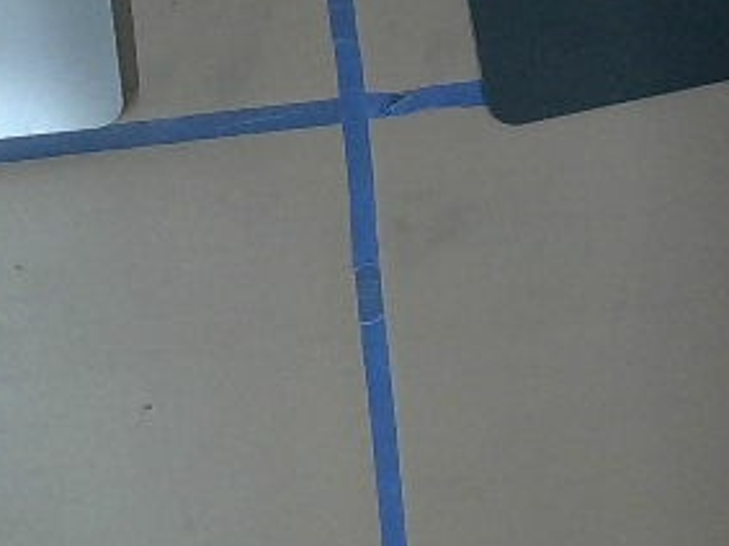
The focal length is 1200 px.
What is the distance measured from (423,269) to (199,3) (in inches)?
5.32

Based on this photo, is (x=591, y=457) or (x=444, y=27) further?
(x=591, y=457)

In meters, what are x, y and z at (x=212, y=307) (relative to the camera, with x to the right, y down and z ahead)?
(-0.060, 0.014, 0.472)

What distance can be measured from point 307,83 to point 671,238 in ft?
0.51

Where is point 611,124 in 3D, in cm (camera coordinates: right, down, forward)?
(9.4, -5.7, 47.5)

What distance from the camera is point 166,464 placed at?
0.48 m

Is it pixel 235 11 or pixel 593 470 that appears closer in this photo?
pixel 235 11

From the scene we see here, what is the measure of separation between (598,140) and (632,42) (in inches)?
1.53

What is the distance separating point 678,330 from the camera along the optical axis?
49.2 cm

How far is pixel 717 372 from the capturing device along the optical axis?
19.57 inches

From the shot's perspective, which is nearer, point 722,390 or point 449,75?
point 449,75

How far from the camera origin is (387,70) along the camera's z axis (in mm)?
463

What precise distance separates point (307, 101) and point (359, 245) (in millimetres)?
60

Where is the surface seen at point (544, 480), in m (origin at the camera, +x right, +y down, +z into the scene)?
(0.072, 0.083, 0.498)

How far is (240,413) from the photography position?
18.91 inches

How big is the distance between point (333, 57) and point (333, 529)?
0.622ft

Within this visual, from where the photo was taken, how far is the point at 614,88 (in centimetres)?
47.2

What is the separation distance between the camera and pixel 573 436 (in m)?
0.50

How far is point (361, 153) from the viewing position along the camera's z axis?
0.47 metres

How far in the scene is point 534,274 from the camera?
18.99 inches
